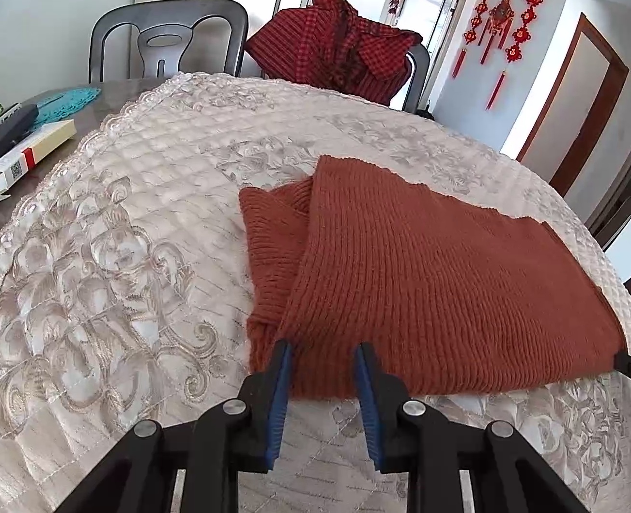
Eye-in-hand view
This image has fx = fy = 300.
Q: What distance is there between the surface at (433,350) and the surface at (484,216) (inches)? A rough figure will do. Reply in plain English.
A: In the real scene, the surface at (433,350) and the surface at (484,216) are separated by 7 inches, point to point.
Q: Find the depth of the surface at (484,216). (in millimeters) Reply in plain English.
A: The depth of the surface at (484,216) is 251 millimeters.
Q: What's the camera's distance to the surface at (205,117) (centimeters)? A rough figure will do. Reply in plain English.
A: The surface at (205,117) is at a depth of 30 centimeters.
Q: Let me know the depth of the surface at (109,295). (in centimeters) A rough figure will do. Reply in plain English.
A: From where the picture was taken, the surface at (109,295) is about 13 centimeters away.
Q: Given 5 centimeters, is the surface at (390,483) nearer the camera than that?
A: no
